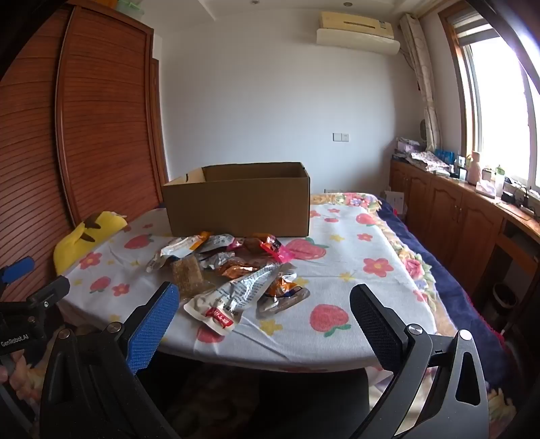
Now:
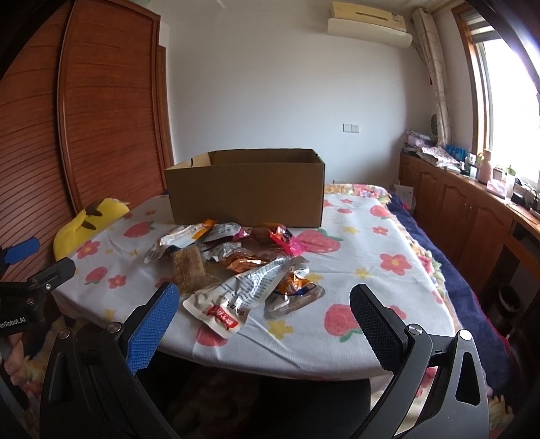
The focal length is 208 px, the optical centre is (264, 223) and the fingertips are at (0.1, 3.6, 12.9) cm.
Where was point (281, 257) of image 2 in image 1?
[270, 264]
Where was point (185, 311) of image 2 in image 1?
[185, 313]
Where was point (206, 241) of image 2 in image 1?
[203, 251]
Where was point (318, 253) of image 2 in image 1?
[305, 260]
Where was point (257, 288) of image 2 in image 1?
[249, 292]
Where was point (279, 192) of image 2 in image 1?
[268, 205]
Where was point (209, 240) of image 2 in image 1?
[205, 250]
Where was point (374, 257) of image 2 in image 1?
[357, 262]
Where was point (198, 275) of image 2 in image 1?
[197, 282]
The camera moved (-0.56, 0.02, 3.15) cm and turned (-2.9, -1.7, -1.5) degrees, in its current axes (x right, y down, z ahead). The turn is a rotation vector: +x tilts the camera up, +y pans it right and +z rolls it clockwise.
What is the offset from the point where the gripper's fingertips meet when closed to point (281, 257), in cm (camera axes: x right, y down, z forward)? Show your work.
Match in image 1: (270, 264)
Lens distortion: small
Without the rotation = (270, 264) rotated by (2.9, 1.7, 1.5) degrees = (275, 253)
Parallax in x = 275 - 281 = -6 px, too small to triangulate
Depth ~ 27.3 cm
Right of the camera = (x - centre x) * depth / focal length = (281 - 264) * 27.3 / 208 = 2.2 cm
Down from the camera = (y - centre y) * depth / focal length = (257 - 223) * 27.3 / 208 = 4.5 cm
Offset = (right, down, depth) - fingertips = (2.2, 4.5, 27.3) - (0.1, 3.6, 12.9) = (2.1, 0.9, 14.4) cm
Would the fingertips close on that exact spot? no
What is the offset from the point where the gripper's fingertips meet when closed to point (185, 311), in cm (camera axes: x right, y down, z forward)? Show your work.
Match in image 1: (185, 313)
Lens distortion: too large to triangulate
Depth ~ 21.4 cm
Right of the camera ~ -9.2 cm
Down from the camera ~ 10.1 cm
Offset = (right, down, depth) - fingertips = (-9.2, 10.1, 21.4) - (0.1, 3.6, 12.9) = (-9.3, 6.5, 8.5) cm
Would the fingertips close on that exact spot? no
